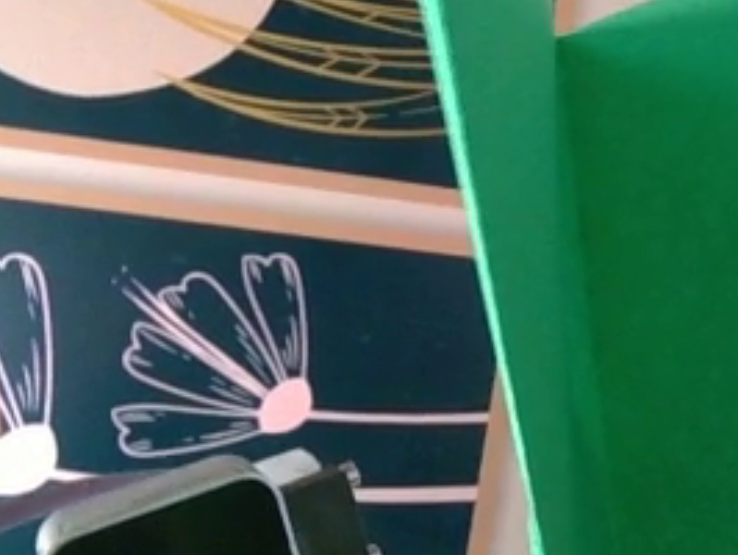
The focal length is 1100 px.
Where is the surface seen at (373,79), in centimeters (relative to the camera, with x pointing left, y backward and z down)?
(-0.4, -68.7, -12.3)

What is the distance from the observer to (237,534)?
20.9cm

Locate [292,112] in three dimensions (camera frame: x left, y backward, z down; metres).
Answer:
(0.045, -0.693, -0.102)

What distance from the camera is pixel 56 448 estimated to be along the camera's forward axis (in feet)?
2.432

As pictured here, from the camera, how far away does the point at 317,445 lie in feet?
2.422

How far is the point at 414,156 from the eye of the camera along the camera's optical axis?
0.695m

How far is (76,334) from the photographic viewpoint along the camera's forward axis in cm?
72.7

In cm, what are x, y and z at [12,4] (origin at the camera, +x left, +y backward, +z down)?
(20.7, -68.7, -16.2)

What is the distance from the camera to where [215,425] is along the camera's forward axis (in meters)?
0.736

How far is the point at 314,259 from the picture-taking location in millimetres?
712

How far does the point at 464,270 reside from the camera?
709mm

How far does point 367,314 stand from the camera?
2.353 ft
